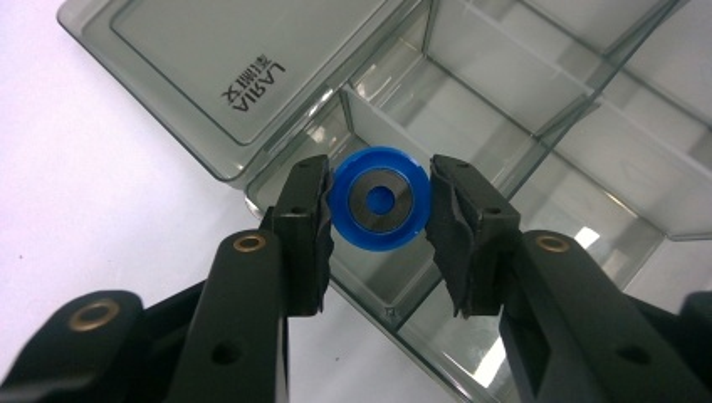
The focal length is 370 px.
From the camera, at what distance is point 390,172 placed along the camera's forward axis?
0.093 meters

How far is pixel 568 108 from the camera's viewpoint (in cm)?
12.6

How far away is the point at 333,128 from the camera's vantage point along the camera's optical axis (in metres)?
0.159

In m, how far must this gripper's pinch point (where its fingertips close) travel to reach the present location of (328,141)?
0.057

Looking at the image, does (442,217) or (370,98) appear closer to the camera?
(442,217)

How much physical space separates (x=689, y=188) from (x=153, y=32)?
0.225 meters

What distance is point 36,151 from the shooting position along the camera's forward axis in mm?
169

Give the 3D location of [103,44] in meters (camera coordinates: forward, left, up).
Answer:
(0.172, 0.121, 0.075)

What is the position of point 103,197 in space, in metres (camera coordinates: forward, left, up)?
(0.162, 0.114, 0.002)

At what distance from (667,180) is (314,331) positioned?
138mm

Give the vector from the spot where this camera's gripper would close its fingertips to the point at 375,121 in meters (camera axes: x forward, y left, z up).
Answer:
(0.020, -0.002, 0.023)

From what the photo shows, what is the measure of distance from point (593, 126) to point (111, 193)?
0.647 ft

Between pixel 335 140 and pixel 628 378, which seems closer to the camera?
pixel 628 378

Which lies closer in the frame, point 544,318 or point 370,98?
point 544,318

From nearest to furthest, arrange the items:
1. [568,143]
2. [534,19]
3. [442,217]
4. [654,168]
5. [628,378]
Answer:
[628,378] < [442,217] < [654,168] < [568,143] < [534,19]

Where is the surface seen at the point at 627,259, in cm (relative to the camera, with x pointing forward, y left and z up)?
(14.4, -10.8, -2.3)

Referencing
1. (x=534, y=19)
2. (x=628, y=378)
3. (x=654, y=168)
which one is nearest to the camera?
(x=628, y=378)

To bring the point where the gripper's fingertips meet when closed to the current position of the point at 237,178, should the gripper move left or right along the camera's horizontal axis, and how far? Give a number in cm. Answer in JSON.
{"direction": "left", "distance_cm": 4.7}

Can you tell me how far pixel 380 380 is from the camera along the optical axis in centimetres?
14.2

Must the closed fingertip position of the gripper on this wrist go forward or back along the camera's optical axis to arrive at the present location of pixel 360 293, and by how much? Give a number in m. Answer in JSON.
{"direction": "forward", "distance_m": 0.039}

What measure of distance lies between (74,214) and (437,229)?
0.531 ft

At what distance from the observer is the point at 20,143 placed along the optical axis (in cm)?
17.0

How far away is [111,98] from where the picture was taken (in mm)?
171

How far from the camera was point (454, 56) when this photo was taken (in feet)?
0.490

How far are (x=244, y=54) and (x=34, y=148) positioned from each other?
4.33 inches

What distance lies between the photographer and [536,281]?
66 mm

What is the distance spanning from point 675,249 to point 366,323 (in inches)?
4.97
